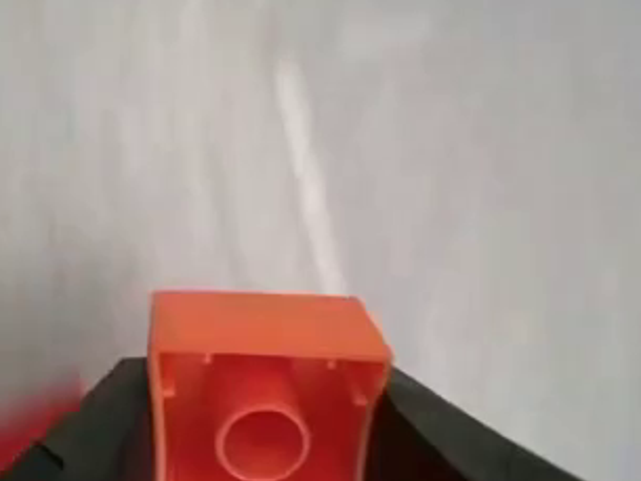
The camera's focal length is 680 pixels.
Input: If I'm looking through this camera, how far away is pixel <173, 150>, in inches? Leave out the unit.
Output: 7.7
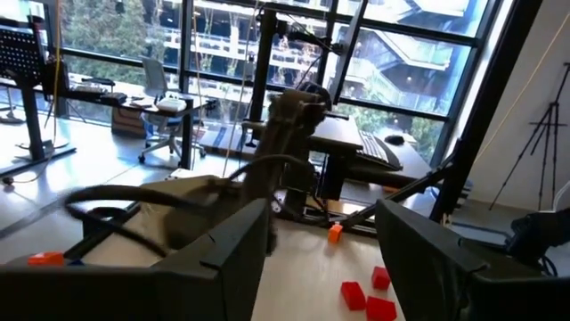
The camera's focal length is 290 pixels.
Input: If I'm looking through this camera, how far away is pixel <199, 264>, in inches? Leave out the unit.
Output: 2.4
